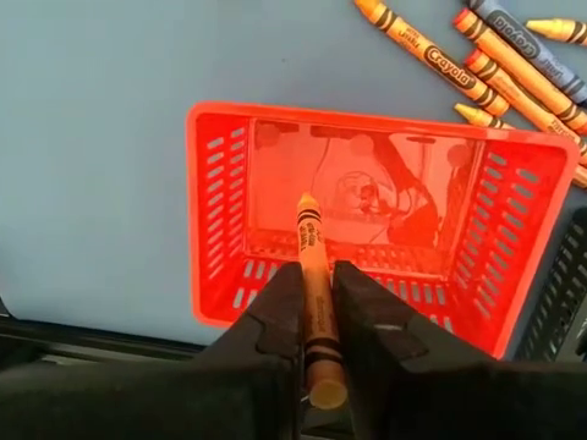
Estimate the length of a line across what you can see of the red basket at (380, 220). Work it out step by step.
True size ≈ 15.0 cm
Edges: (190, 211), (544, 247)
Size in pixels = √((544 - 190)² + (247 - 211)²) = 356 px
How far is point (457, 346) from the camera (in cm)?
6.2
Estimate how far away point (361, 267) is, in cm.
23.7
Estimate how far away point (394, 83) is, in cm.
19.7
